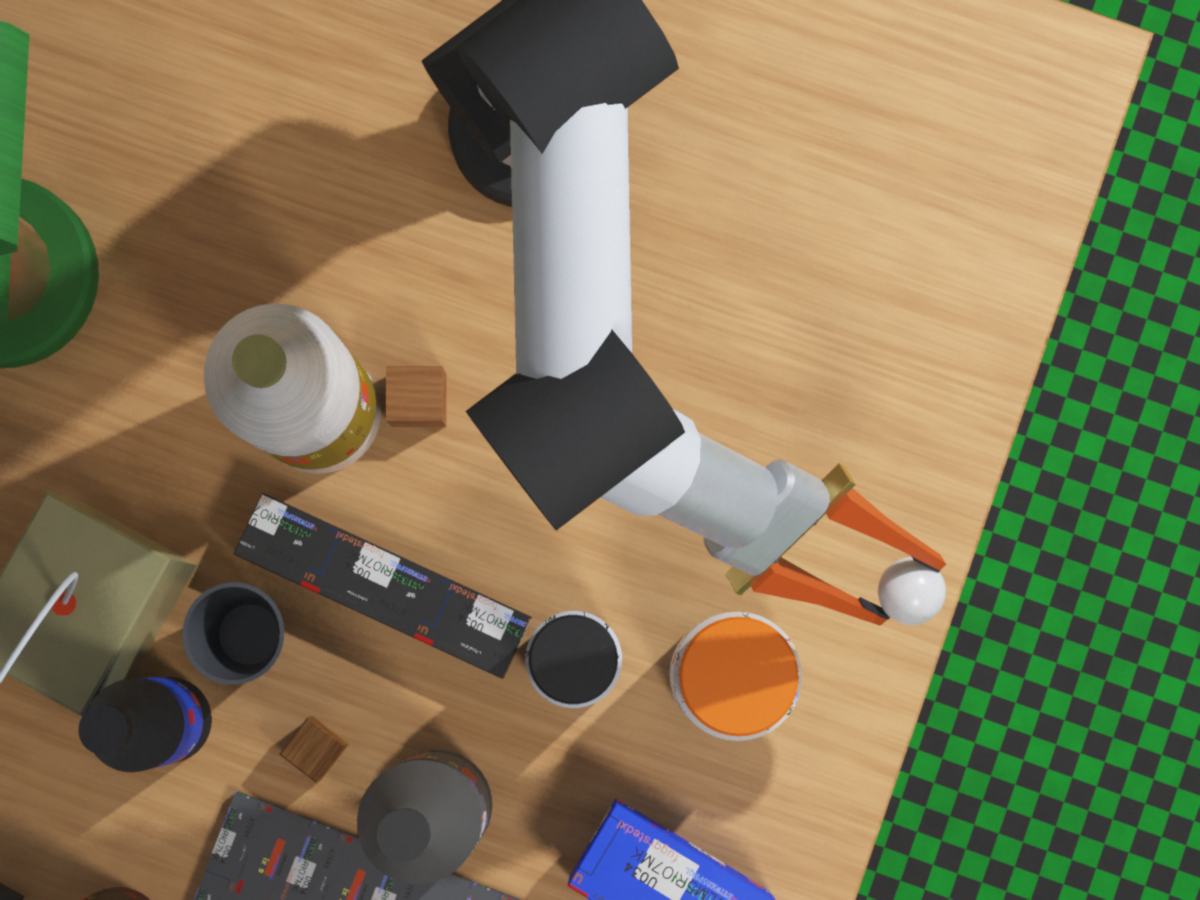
Between the spot at pixel <537, 104> and the spot at pixel <342, 339>, which is at greater depth?
The spot at pixel <342, 339>.
Depth reading at the block seen at <313, 749> (centimeters)?
Around 173 cm.
I want the one farther from the camera, the bottle seen at <292, 389> or the spot at pixel <82, 180>.
The spot at pixel <82, 180>.
Where along the depth axis is the spot at pixel <233, 655>, counting from the camera (centimeters)?
Around 176 cm.
the depth at the spot at pixel <54, 233> (centimeters)?
Around 175 cm.
Estimate how far from the lens the spot at pixel <263, 623> is. (Unit: centimeters)
Around 176 cm.
